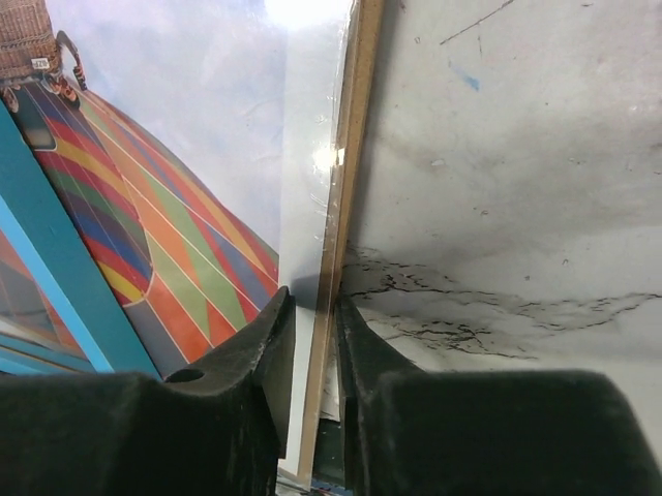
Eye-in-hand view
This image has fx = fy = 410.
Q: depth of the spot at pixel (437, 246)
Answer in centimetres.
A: 12.6 cm
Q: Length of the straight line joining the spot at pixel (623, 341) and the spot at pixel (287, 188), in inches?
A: 4.4 in
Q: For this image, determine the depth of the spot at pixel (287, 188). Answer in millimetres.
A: 138 mm
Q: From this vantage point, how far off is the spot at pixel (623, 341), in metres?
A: 0.117 m
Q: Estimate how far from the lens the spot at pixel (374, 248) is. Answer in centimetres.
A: 13.5 cm
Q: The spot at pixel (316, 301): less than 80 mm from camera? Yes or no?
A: no
